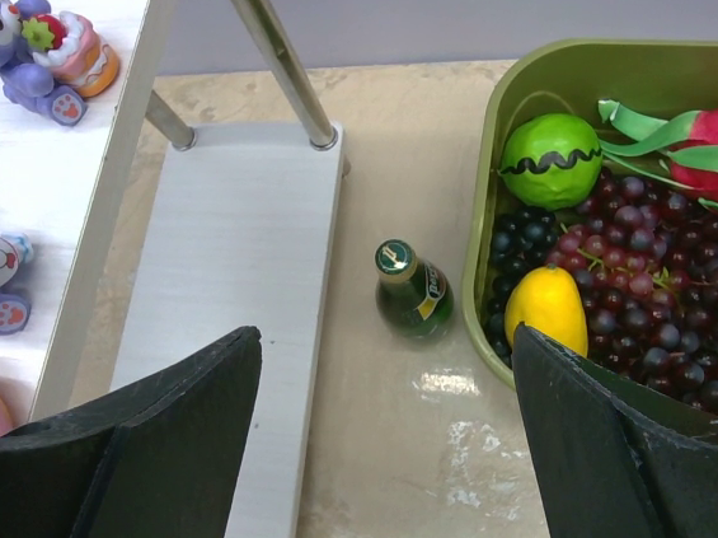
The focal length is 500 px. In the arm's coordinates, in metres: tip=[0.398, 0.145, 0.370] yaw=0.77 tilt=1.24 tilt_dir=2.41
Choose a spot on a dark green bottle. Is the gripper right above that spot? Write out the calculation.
Dark green bottle: at (413, 293)
Where the gripper would land: (455, 422)
Error right in the image ≈ -0.018 m
Error up in the image ≈ 0.082 m
Image right, in the arm's axes = (cos(yaw), sin(yaw)) = (cos(0.77), sin(0.77)) = (0.718, 0.696)
Image up, in the arm's axes = (-sin(yaw), cos(yaw)) = (-0.696, 0.718)
Move = error right * image right + error up * image up = -0.018 * (0.718, 0.696) + 0.082 * (-0.696, 0.718) = (-0.070, 0.046) m
Target = tip + move = (0.398, 0.145) + (-0.070, 0.046) = (0.328, 0.191) m
Length of the move = sqrt((-0.070)^2 + 0.046^2) = 0.084 m
Lined up (within 0.02 m)? 0.084 >= 0.02, so no
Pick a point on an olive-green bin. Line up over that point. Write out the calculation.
Olive-green bin: at (662, 78)
Where the gripper would land: (455, 422)
Error right in the image ≈ 0.186 m
Error up in the image ≈ 0.253 m
Image right, in the arm's axes = (cos(yaw), sin(yaw)) = (cos(0.77), sin(0.77)) = (0.718, 0.696)
Image up, in the arm's axes = (-sin(yaw), cos(yaw)) = (-0.696, 0.718)
Move = error right * image right + error up * image up = 0.186 * (0.718, 0.696) + 0.253 * (-0.696, 0.718) = (-0.043, 0.311) m
Target = tip + move = (0.398, 0.145) + (-0.043, 0.311) = (0.355, 0.456) m
Length of the move = sqrt((-0.043)^2 + 0.311^2) = 0.314 m
Already lined up (within 0.02 m)? 0.314 >= 0.02, so no
